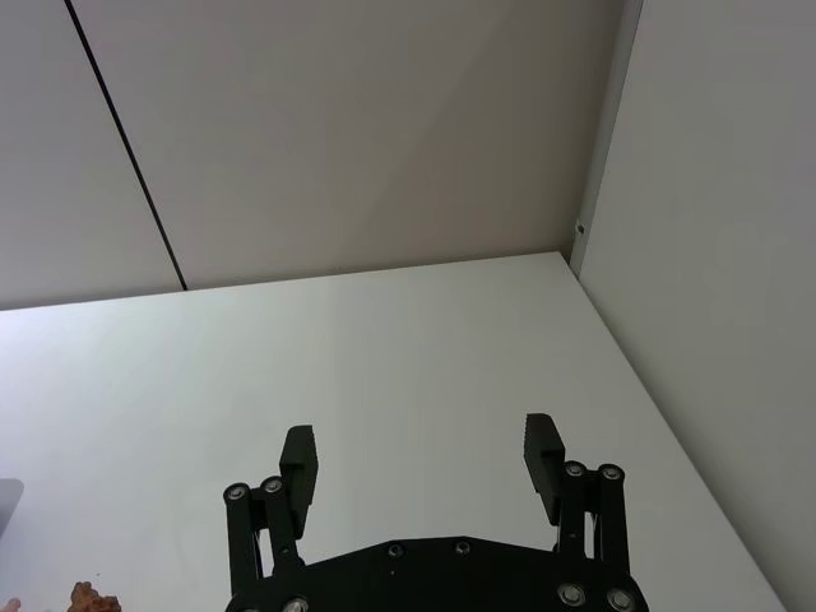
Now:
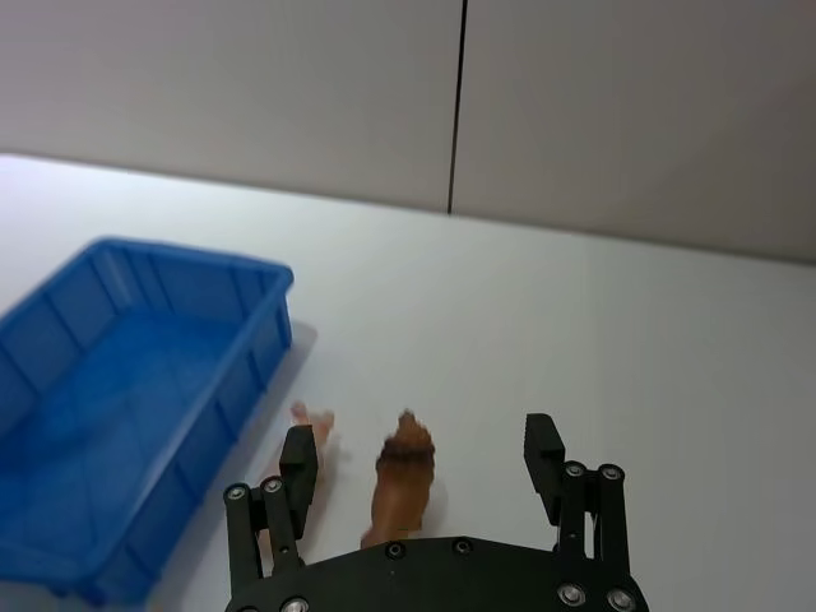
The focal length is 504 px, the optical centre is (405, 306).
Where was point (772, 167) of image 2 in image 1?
[460, 181]
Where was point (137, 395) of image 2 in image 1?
out of view
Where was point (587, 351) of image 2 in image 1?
[328, 408]
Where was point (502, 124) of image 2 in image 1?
[199, 192]
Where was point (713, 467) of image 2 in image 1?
[448, 496]
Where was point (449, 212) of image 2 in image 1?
[184, 288]
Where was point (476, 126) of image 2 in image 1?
[173, 200]
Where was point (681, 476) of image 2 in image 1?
[420, 517]
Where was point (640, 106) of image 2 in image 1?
[324, 150]
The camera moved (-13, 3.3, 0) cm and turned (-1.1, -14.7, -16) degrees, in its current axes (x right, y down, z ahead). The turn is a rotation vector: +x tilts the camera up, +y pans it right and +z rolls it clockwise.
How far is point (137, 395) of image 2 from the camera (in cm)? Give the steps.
Same point in image 1: out of view, so can't triangulate
Depth ~ 38.3 cm
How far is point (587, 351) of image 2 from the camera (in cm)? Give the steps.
Same point in image 1: (328, 408)
Lens distortion: small
Corrected for the turn = (328, 408) rotated by (1.1, 14.7, 16) degrees = (433, 390)
Shift in x = 433 - 587 = -154 px
Pixels from centre = 433 - 405 = 28 px
Depth = (focal length * move right - pixels from centre * move ahead) / shift = (504 * (-13) - 28 * 0) / (-154) = (-6552 - 0) / (-154) = -6552 / (-154) = 42.5 cm
